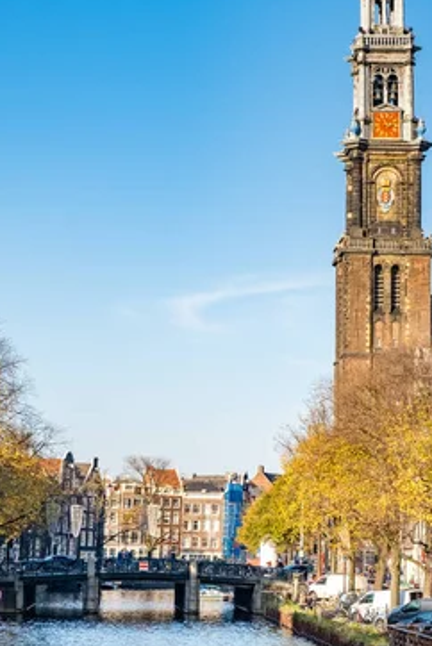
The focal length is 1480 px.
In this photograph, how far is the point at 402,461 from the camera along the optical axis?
73.3 meters

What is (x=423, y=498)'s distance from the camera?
6765 centimetres

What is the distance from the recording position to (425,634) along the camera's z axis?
221 ft

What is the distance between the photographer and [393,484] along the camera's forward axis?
254 feet

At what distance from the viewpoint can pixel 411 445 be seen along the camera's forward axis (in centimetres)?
7132

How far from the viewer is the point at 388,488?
79.2 metres

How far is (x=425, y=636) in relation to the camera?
62705 mm
